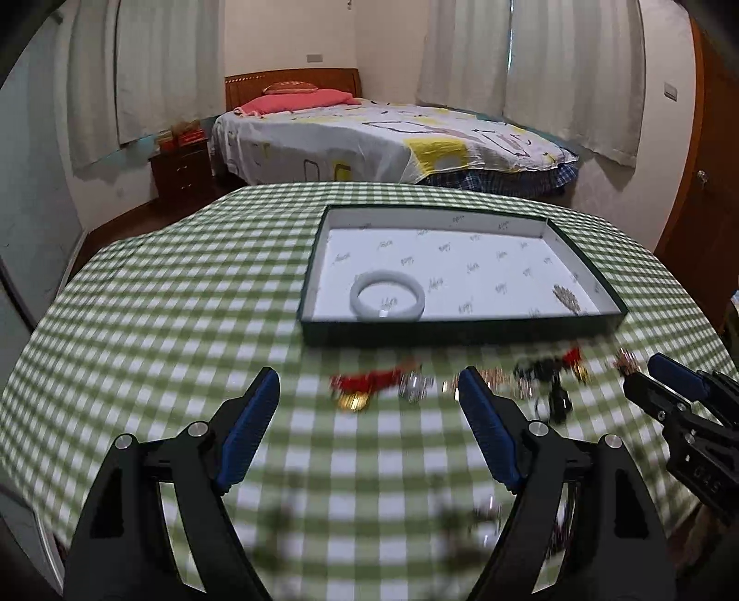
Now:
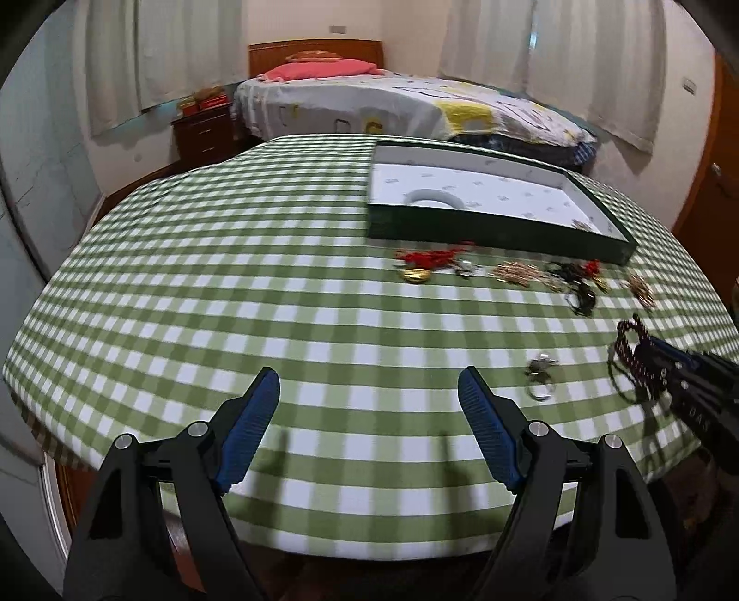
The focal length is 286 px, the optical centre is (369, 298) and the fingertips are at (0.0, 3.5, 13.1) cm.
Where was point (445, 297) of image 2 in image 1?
[386, 428]
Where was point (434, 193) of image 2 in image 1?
[390, 273]
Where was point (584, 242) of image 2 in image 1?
[564, 326]
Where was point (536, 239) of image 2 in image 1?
[504, 333]
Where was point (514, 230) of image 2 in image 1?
[477, 328]
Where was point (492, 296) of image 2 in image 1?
[442, 422]
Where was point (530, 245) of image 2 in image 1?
[498, 339]
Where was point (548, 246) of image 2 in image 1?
[520, 336]
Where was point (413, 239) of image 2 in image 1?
[356, 347]
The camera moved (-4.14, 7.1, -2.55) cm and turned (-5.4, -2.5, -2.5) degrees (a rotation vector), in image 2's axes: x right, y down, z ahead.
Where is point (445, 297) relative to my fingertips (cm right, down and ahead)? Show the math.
Match in image 1: (386, 428)
Lens distortion: too large to triangulate
Depth by eye ≈ 20.5 cm
Right of the camera ≈ 5.6 cm
Down from the camera ≈ -0.1 cm
From the fingertips = (right, down, depth) - fingertips = (5.6, -0.1, 20.5) - (0.0, 3.5, 13.1) = (5.6, -3.6, 7.4) cm
Between the fingers? no
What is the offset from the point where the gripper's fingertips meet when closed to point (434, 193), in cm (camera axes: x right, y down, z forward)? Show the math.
Match in image 1: (390, 273)
Lens distortion: too large to triangulate
Depth by eye ≈ 30.5 cm
Right of the camera ≈ 7.4 cm
Down from the camera ≈ -12.1 cm
From the fingertips = (right, down, depth) - fingertips = (7.4, -12.1, 30.5) - (0.0, 3.5, 13.1) = (7.4, -15.6, 17.4) cm
Between the fingers? no
